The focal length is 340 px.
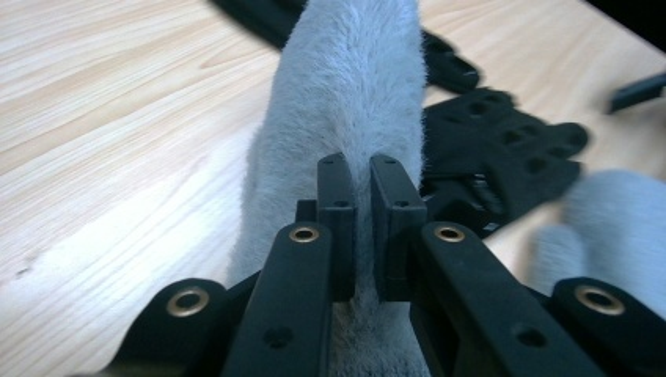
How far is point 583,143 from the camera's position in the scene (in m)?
0.250

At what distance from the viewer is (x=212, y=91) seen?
0.234 metres

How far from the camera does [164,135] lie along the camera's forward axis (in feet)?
0.695

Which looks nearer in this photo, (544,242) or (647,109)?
(544,242)

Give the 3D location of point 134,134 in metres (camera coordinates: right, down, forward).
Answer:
(-0.122, -0.033, 0.209)

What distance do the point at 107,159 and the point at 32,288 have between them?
0.247 feet

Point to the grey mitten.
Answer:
[346,118]

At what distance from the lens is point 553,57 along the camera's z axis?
32.1 cm

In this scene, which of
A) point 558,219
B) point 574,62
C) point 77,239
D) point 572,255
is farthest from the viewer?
point 574,62

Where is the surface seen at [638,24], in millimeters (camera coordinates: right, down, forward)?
(346, -184, 381)

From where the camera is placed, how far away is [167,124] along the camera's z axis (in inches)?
8.49

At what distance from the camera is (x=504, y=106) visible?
9.74 inches

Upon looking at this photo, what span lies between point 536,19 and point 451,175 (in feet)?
0.825

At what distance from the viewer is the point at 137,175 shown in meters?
0.197

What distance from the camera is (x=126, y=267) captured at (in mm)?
173

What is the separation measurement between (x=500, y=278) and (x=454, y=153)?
169mm

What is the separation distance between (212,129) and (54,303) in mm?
123

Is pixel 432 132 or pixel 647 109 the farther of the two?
pixel 647 109
